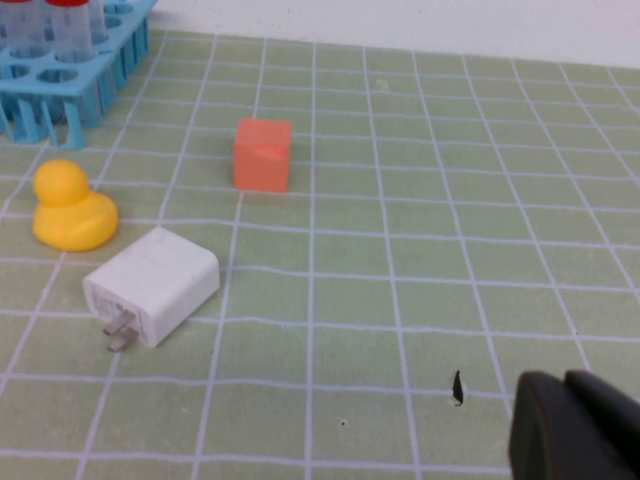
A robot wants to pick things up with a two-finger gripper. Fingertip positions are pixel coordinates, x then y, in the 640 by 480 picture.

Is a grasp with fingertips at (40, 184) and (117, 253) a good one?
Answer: Yes

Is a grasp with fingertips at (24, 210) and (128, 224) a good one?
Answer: Yes

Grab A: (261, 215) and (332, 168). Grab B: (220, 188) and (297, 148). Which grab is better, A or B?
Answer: B

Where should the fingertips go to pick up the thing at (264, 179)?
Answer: [[221, 165], [304, 171]]

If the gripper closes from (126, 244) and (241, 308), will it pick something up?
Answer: Yes

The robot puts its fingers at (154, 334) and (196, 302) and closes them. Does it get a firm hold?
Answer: No

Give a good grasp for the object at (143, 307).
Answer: [[101, 369], [229, 273]]

